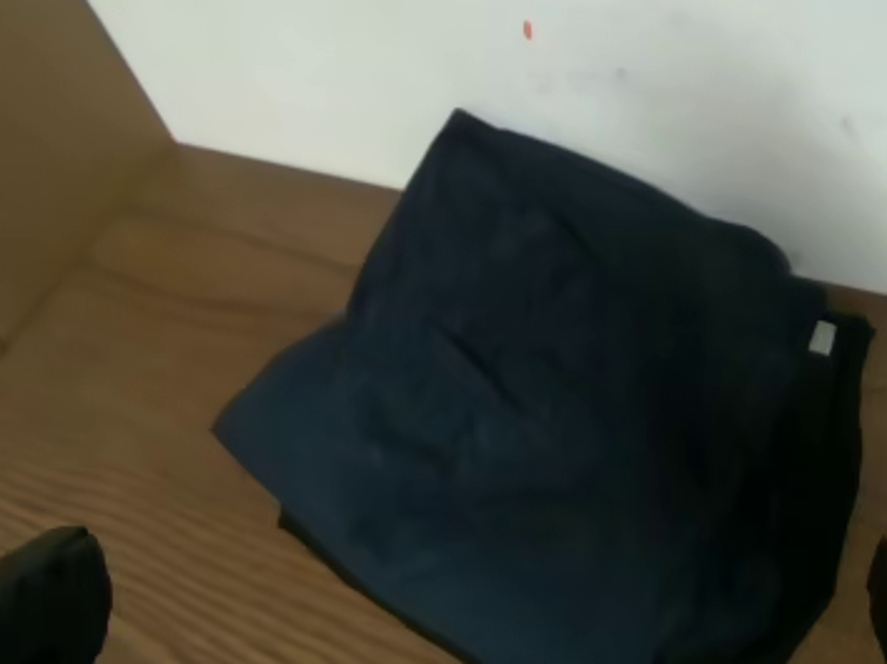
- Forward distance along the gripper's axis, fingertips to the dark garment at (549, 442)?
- 26.7cm
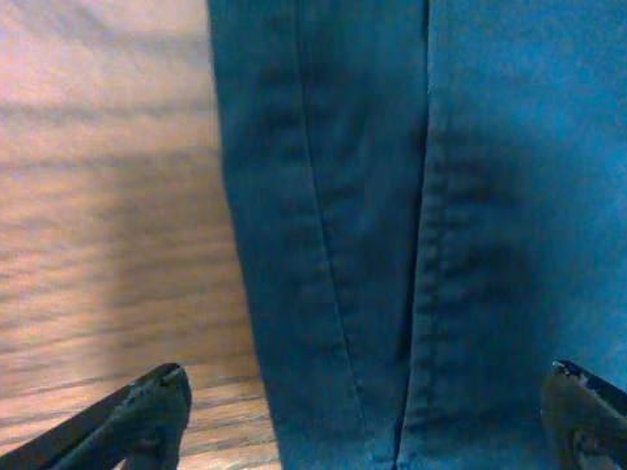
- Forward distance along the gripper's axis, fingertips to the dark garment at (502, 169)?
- 5.3cm
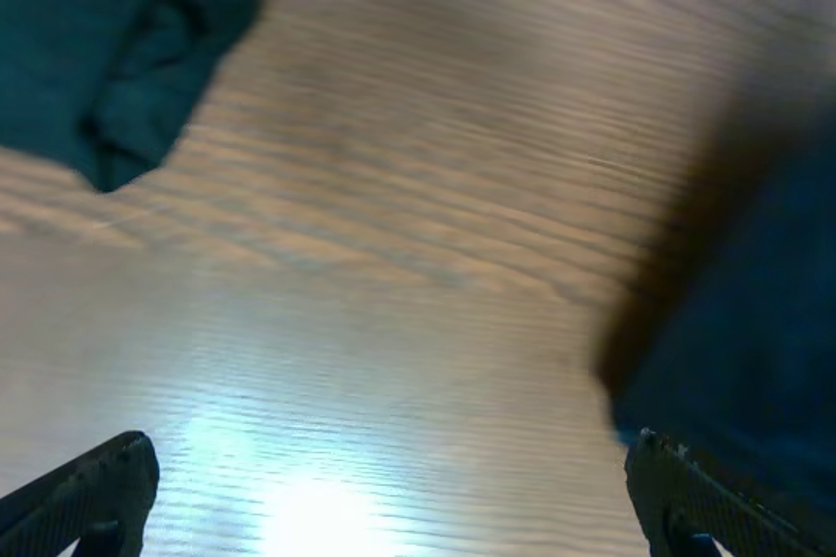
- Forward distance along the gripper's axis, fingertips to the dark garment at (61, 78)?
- 16.1cm
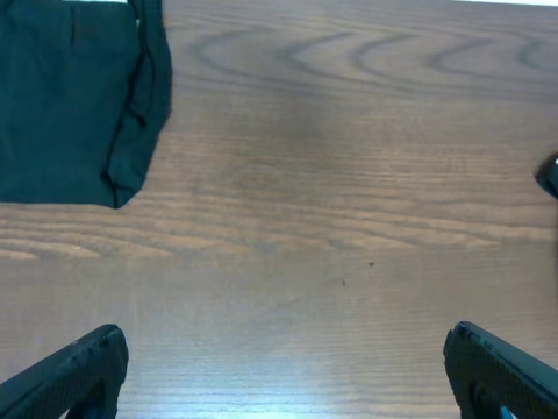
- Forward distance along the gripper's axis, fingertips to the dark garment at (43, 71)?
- 35.1cm
